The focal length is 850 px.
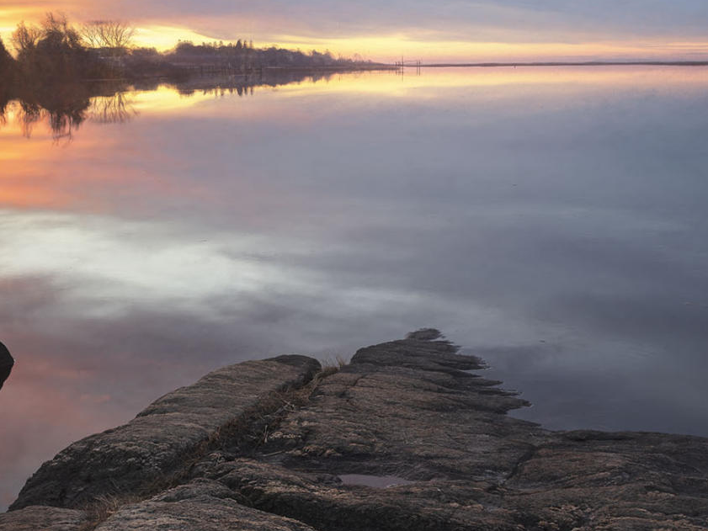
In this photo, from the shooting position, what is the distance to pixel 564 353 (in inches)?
339

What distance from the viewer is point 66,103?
105ft

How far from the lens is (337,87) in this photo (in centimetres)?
5867

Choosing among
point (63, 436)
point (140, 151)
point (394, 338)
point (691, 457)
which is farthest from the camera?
point (140, 151)

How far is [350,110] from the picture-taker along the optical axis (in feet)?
117

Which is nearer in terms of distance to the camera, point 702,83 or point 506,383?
point 506,383

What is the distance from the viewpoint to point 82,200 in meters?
15.3

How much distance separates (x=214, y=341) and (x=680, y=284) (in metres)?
5.63

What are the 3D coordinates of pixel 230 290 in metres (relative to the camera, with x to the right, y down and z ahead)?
(-1.54, 0.30, 10.54)

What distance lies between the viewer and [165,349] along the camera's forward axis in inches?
351

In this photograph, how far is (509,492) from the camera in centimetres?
500

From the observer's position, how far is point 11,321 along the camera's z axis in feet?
30.8

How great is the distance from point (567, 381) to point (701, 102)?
29.6 m

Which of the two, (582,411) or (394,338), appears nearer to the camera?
(582,411)

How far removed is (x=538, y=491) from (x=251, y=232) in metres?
8.79

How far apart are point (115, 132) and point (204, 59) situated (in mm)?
4530

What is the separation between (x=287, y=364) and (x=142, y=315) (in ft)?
8.75

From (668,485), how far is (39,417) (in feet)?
16.6

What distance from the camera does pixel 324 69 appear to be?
37669 millimetres

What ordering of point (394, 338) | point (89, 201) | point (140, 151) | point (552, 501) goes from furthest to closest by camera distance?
point (140, 151)
point (89, 201)
point (394, 338)
point (552, 501)

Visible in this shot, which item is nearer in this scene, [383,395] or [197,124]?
[383,395]

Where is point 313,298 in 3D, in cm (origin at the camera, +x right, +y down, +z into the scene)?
(-51, 38, 1045)

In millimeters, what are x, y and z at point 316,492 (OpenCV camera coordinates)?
(-214, 1213, 4714)
